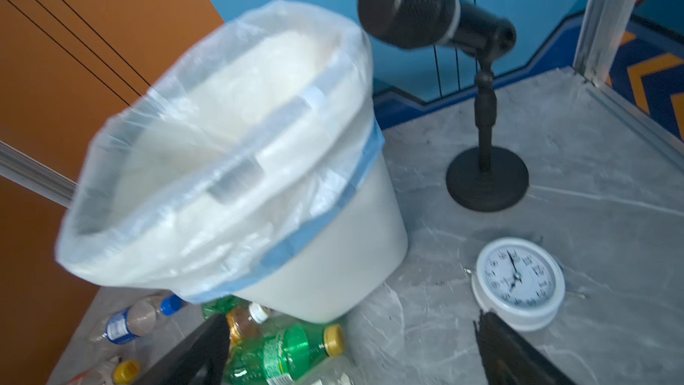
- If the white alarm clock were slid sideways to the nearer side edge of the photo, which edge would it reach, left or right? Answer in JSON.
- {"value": "right"}
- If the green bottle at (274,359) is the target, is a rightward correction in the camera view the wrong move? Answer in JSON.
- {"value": "yes"}
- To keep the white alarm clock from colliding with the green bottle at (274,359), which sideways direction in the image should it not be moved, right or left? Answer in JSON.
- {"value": "left"}
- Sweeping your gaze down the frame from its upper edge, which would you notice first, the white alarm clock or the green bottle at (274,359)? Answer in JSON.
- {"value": "the white alarm clock"}
